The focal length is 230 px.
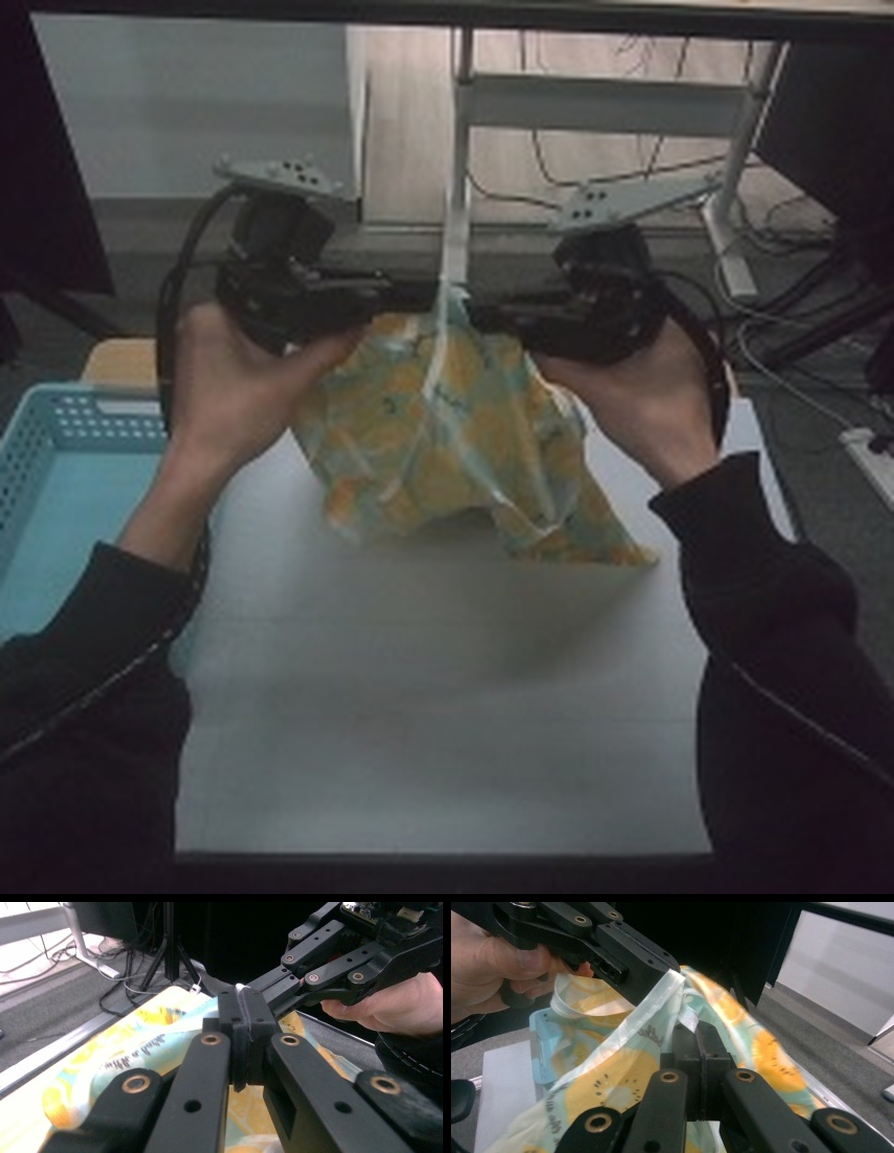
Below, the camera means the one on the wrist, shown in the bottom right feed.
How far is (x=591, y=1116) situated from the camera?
2.20 inches

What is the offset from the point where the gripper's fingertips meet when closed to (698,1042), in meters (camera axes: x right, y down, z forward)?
(0.001, 0.000, -0.022)

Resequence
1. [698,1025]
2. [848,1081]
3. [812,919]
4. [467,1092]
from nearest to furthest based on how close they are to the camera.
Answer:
[698,1025], [467,1092], [848,1081], [812,919]

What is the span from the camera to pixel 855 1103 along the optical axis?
3.724 ft

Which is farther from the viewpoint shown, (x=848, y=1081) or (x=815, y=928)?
(x=815, y=928)

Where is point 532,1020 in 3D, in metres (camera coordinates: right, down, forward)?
(-0.298, -0.014, 0.484)

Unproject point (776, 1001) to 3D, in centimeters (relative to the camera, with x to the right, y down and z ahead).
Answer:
(80.7, -19.4, 175.1)

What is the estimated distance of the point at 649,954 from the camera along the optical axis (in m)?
0.111

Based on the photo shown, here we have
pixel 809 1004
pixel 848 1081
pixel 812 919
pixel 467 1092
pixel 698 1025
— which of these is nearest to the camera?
pixel 698 1025

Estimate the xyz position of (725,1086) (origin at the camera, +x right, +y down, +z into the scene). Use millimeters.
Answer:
(16, 18, 69)

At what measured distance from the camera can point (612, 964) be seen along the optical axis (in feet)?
0.362

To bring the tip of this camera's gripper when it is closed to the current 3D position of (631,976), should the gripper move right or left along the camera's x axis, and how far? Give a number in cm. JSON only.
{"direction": "left", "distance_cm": 2.8}

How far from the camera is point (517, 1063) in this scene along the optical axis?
1.640ft

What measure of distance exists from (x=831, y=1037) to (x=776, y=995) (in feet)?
1.679

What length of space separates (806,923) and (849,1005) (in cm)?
60.9

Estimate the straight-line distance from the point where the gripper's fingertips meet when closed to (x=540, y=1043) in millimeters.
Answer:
453

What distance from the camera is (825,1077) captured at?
1245 mm

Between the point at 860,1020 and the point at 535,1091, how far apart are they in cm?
174.3

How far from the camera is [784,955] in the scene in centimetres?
171.7

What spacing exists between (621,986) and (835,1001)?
5.870 ft

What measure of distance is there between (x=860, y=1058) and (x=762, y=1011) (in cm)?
63.9

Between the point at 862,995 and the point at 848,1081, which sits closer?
the point at 848,1081

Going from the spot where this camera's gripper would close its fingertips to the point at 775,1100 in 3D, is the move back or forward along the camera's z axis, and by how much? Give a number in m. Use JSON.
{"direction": "back", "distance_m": 0.053}

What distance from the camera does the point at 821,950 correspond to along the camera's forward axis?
1.480 m

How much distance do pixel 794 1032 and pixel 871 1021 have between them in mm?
421

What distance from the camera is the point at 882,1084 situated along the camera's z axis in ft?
3.982
